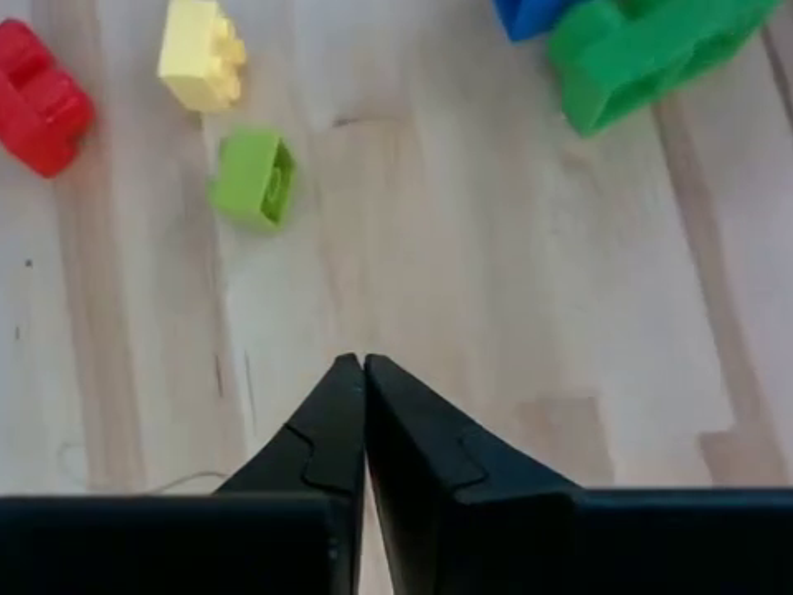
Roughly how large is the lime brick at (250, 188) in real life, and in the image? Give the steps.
True span ≈ 3.5 cm
Opposite edges: (242, 222), (266, 129)
Span in pixels = √((266 - 242)² + (222 - 129)²) = 96 px
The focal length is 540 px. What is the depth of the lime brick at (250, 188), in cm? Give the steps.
Depth = focal length × true span / span in pixels = 540 × 3.5 / 96 = 19.7 cm
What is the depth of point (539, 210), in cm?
20.8
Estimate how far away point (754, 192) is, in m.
0.195
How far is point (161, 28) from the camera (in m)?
0.245
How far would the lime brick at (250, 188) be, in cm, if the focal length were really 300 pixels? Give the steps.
Depth = focal length × true span / span in pixels = 300 × 3.5 / 96 = 10.9 cm
